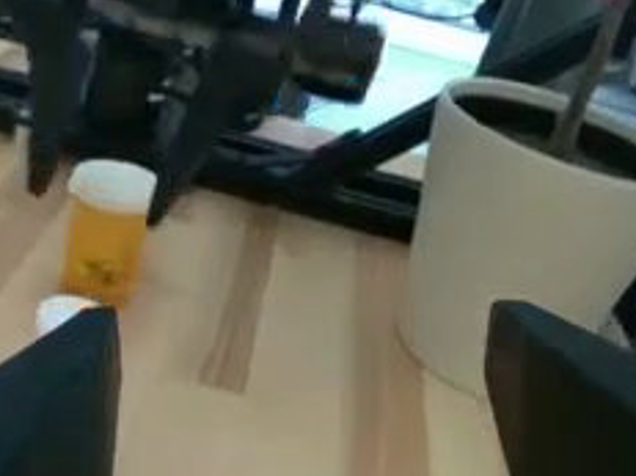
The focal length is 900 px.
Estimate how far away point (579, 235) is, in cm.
41.6
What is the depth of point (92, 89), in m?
0.61
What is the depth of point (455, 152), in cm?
44.0
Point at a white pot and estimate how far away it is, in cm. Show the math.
Location: (538, 232)
Edges: (419, 207), (628, 286)
Size in pixels = √((628 − 419)² + (286 − 207)²) = 223 px
Physical size ≈ 10.8 cm
Distance = focal length × physical size / size in pixels = 900 × 10.8 / 223 = 43.6 cm
